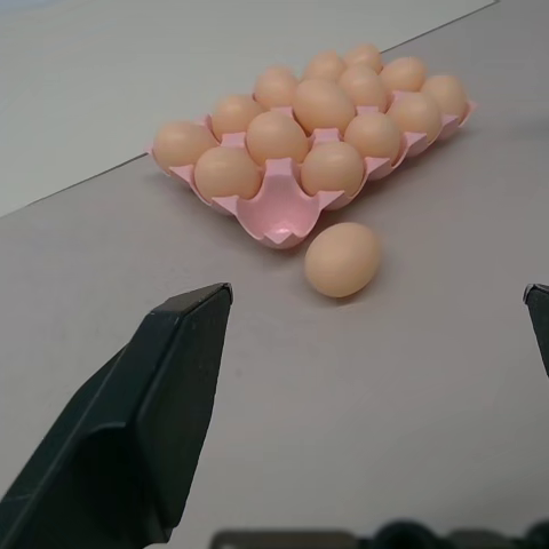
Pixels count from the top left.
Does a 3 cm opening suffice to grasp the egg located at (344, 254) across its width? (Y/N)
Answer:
N
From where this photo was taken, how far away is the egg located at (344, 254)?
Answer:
About 23.5 cm
